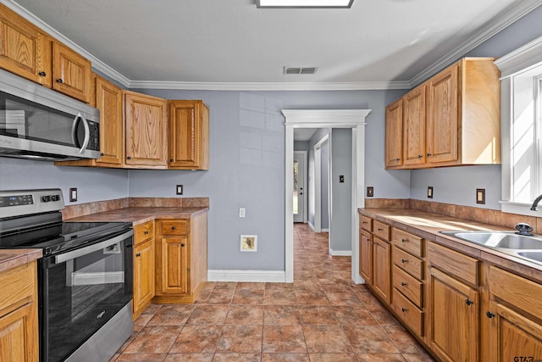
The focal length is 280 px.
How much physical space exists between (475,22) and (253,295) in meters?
3.14

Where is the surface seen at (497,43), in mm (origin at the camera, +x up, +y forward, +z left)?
(1054, 2188, -1740)

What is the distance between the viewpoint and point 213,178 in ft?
11.6

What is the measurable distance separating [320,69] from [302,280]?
2497mm

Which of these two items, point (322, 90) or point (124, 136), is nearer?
point (124, 136)

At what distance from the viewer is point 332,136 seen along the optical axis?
4832 millimetres

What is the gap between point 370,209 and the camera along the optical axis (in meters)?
3.32

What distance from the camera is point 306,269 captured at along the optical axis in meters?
4.02

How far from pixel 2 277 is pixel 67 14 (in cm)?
184

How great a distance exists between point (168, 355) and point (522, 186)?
2.78 metres

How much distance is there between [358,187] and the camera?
11.4 feet

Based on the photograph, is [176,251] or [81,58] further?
[176,251]

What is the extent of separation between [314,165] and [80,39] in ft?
18.5

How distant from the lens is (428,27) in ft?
7.28

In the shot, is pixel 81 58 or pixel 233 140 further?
pixel 233 140

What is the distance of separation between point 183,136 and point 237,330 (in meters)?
2.02

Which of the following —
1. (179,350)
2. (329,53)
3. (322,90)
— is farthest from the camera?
(322,90)

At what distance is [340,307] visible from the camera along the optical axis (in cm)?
282

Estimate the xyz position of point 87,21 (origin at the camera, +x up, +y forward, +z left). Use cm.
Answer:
(120, 214, 138)

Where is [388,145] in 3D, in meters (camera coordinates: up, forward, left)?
(0.42, 3.40, -1.40)

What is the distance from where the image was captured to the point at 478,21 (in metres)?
2.14

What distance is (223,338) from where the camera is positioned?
2.28 m

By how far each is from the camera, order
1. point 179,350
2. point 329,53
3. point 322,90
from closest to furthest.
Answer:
point 179,350 < point 329,53 < point 322,90
